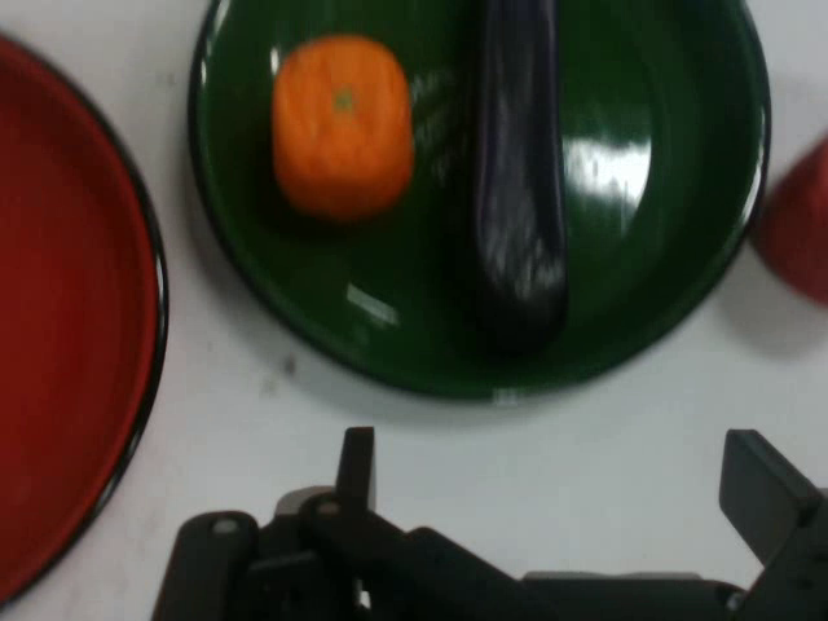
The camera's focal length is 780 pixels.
Question: Do you know how wide the orange is? Reply in plain English.
Answer: Close to 0.050 m.

Question: distance from the eggplant located at column 518, row 208 to the orange located at column 343, row 126? Reply in plain English.
Answer: Close to 0.070 m.

Question: Work out how far the orange is from the camera's viewpoint. Reply in plain English.
Answer: Maybe 0.277 m.

